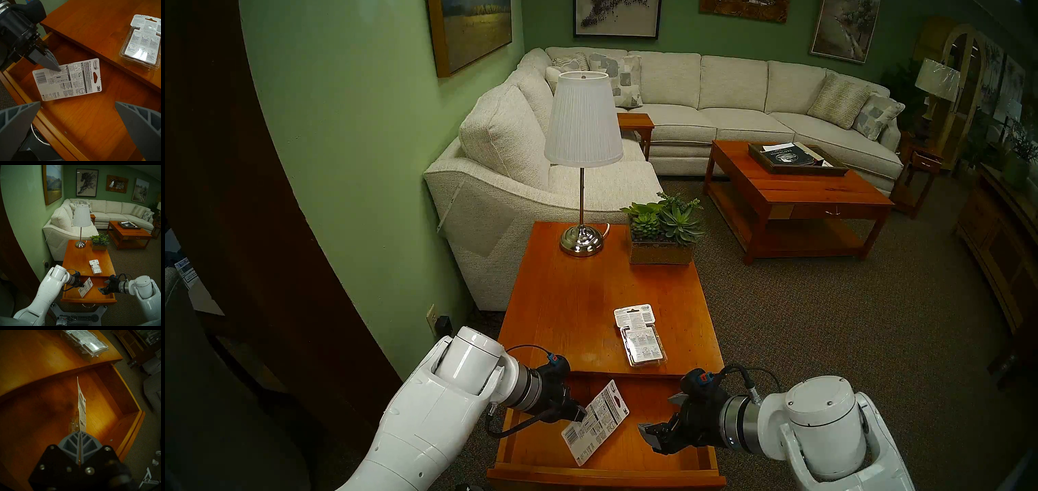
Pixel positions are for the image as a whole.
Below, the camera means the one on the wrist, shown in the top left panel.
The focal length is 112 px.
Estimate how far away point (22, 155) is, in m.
0.459
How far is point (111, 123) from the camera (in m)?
0.295
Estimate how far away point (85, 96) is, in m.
0.345
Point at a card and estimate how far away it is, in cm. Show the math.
Location: (67, 81)
Edge pixels: (37, 86), (100, 74)
Size in the image = sqrt((100 - 37)^2 + (86 - 74)^2) = 64 px
True size ≈ 17.1 cm
Depth = focal length * true size / size in the image = 112 * 17.1 / 64 = 29.9 cm
